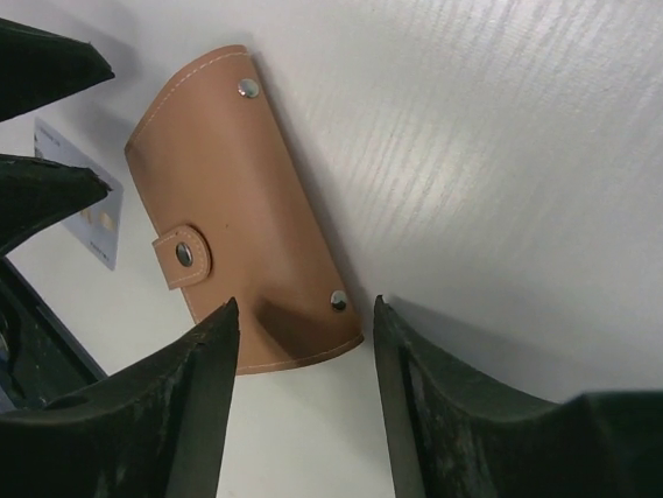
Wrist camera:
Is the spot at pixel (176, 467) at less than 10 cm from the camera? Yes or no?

yes

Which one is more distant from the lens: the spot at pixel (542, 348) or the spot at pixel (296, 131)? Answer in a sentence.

The spot at pixel (296, 131) is the more distant one.

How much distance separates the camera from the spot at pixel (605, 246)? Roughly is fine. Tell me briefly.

Somewhere near 11 cm.

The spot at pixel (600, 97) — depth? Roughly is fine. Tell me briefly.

Close to 10 cm.

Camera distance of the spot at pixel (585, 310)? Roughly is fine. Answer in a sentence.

It's roughly 12 cm from the lens.

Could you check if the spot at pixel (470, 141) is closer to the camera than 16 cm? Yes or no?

yes

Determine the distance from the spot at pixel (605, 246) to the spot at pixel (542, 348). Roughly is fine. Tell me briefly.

Roughly 3 cm.

